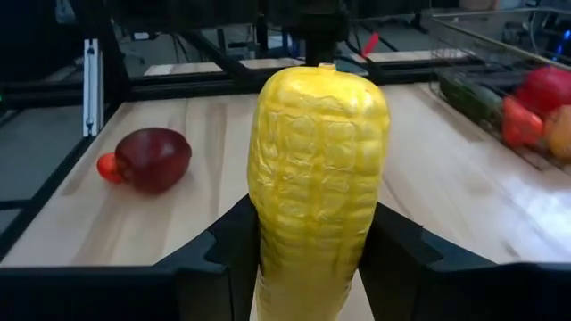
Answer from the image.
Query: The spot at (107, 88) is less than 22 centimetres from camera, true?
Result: No.
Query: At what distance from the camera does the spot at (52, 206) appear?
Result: Depth: 30.7 centimetres.
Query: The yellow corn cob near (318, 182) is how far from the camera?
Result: 7.2 centimetres.
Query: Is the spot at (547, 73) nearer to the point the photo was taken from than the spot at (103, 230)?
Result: No.
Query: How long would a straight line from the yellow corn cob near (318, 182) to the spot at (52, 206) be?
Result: Roughly 35.1 centimetres.
